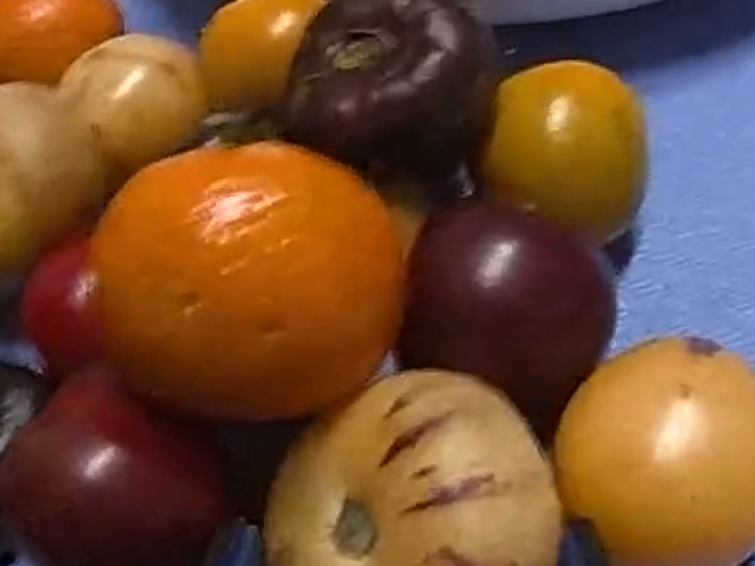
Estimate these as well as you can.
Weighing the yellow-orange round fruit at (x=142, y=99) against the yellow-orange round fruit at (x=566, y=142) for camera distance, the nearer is the yellow-orange round fruit at (x=566, y=142).
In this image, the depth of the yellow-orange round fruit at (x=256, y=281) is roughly 4 in.
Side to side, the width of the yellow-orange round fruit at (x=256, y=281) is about 2 in.
